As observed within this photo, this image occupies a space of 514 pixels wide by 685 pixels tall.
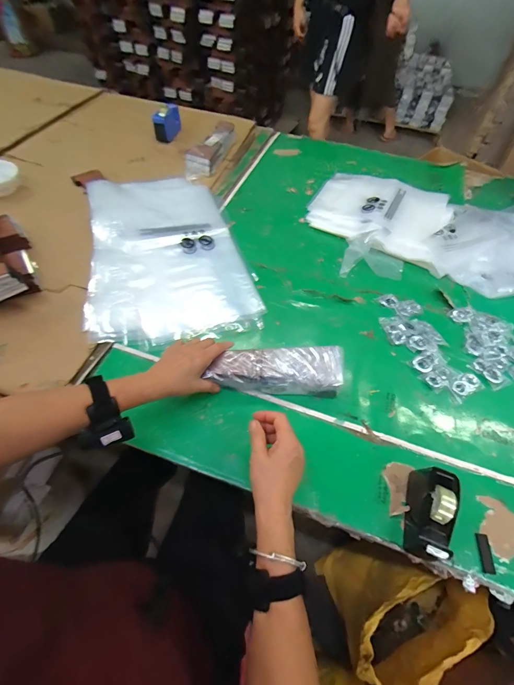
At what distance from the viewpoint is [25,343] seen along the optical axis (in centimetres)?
61.9

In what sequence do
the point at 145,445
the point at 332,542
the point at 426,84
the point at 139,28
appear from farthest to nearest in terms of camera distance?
the point at 426,84 → the point at 139,28 → the point at 332,542 → the point at 145,445

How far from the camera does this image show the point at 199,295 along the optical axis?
2.216 feet

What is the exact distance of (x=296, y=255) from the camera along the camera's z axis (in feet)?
2.512

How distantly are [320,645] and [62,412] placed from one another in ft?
2.925

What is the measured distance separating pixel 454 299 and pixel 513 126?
1903 millimetres

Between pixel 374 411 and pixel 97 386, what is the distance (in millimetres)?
450

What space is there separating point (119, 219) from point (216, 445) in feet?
1.988

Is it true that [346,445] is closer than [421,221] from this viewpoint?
Yes

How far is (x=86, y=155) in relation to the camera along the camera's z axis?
38.16 inches

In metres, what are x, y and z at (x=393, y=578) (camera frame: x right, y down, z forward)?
(0.275, 0.477, 0.623)

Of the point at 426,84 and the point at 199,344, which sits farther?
the point at 426,84

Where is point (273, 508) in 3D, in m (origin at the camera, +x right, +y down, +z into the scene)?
(0.019, 0.197, 0.365)

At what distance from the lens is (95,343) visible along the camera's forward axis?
0.591 meters

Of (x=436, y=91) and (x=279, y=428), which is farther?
(x=436, y=91)

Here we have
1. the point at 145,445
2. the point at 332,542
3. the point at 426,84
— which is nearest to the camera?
the point at 145,445

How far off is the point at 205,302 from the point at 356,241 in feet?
1.312

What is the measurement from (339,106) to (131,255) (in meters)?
2.158

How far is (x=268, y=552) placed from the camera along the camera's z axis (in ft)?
1.114

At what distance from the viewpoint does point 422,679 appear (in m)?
0.511

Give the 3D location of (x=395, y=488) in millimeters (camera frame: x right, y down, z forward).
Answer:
(218, 230, 485)

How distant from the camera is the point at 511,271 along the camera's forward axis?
0.754 m

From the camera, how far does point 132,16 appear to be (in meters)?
1.524
